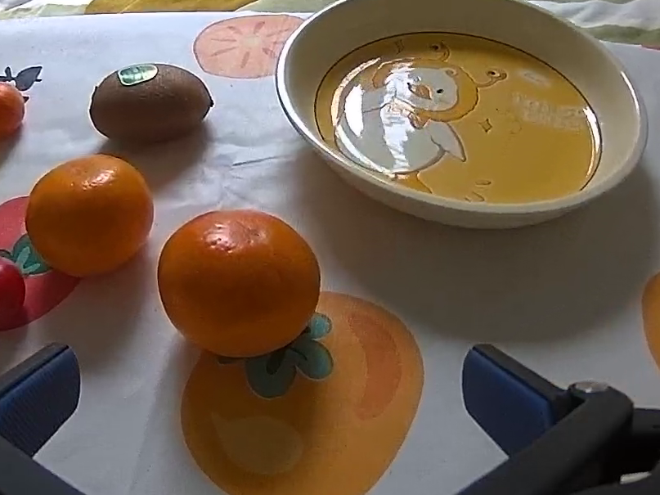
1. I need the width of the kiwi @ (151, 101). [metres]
about 0.044 metres
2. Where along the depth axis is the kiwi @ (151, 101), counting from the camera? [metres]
about 0.313 metres
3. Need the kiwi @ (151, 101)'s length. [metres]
about 0.067 metres
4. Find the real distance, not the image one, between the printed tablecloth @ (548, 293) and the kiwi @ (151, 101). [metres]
about 0.217 metres
